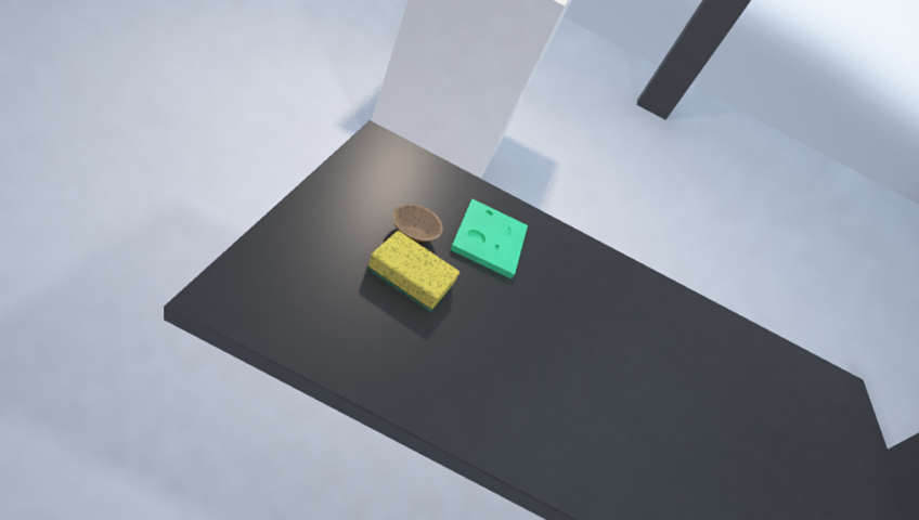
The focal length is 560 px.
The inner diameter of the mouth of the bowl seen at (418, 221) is 3 inches.
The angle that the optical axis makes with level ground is 40°.
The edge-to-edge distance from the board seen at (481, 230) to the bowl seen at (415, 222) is 1 inch.
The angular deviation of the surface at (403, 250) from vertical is 90°.
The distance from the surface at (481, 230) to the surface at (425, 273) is 7 inches.
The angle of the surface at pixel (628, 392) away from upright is 90°.
